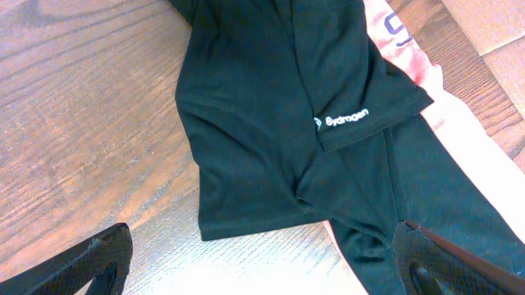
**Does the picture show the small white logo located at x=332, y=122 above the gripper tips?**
Yes.

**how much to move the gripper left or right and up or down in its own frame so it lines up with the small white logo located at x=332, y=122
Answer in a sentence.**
In the end effector's frame, pointing the fingers straight at the small white logo located at x=332, y=122 calls for a shift of 8.1 cm to the right and 2.9 cm down.

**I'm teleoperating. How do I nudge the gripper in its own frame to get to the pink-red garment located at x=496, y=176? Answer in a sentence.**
The hand-frame displacement from the fingertips to the pink-red garment located at x=496, y=176 is 29.8 cm to the right, 10.2 cm down and 21.8 cm forward.

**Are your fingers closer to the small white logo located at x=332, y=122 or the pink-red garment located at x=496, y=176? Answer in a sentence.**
Between the small white logo located at x=332, y=122 and the pink-red garment located at x=496, y=176, my fingertips are closest to the small white logo.

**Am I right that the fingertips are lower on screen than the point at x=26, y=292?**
No.

